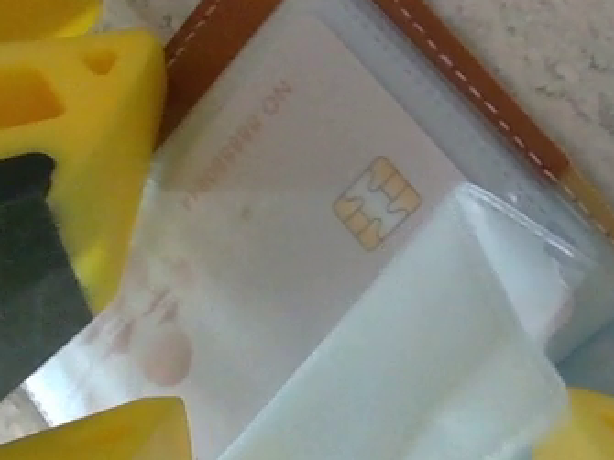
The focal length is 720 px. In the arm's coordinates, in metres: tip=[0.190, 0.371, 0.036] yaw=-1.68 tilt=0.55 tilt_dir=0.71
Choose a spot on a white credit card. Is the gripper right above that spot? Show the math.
White credit card: at (299, 176)
Spot straight below the gripper: (383, 405)
Offset right in the image ≈ -0.014 m
Offset up in the image ≈ 0.032 m
Image right, in the arm's axes = (cos(yaw), sin(yaw)) = (cos(-1.68), sin(-1.68)) = (-0.109, -0.994)
Image up, in the arm's axes = (-sin(yaw), cos(yaw)) = (0.994, -0.109)
Move = offset right * image right + offset up * image up = -0.014 * (-0.109, -0.994) + 0.032 * (0.994, -0.109) = (0.033, 0.010) m
Target = tip + move = (0.190, 0.371) + (0.033, 0.010) = (0.223, 0.381) m
Length of the move = sqrt(0.033^2 + 0.010^2) = 0.034 m
Lined up (within 0.02 m)? 0.034 >= 0.02, so no
